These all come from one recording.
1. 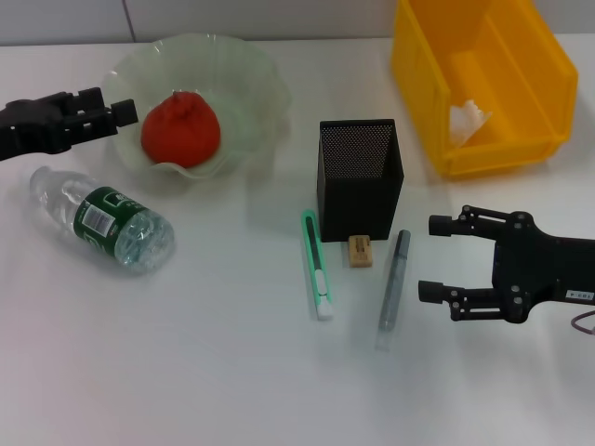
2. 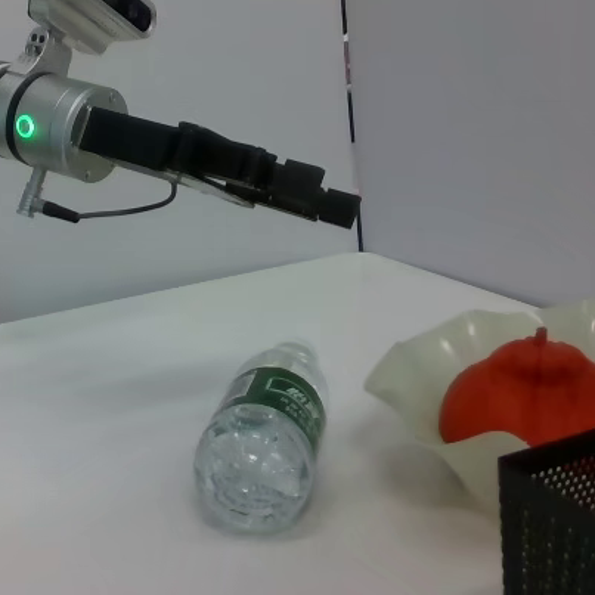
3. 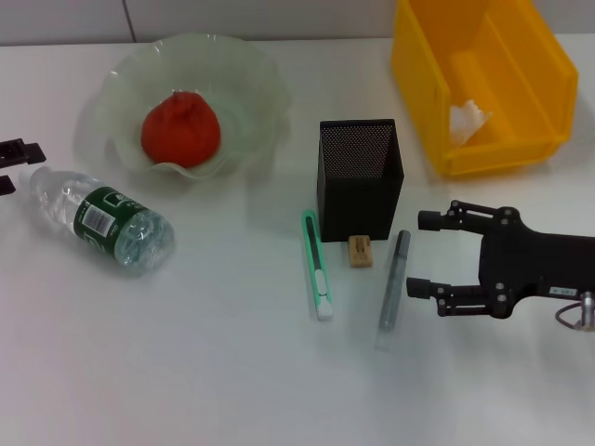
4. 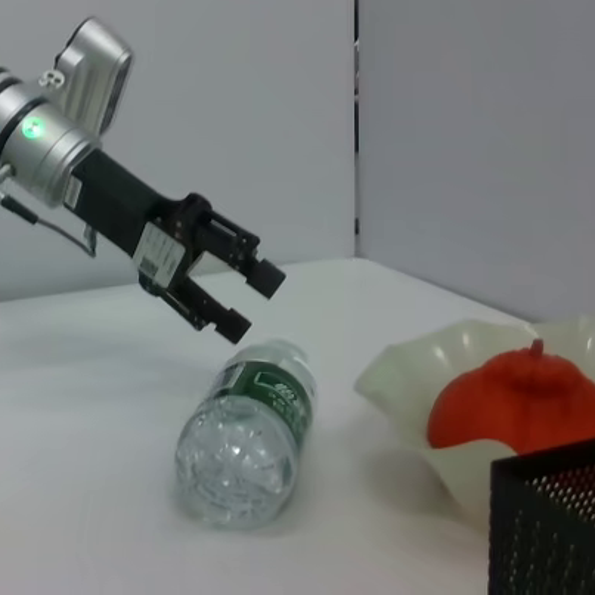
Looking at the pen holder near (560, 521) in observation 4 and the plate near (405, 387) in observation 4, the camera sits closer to the pen holder.
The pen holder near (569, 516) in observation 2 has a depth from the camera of 25 centimetres.
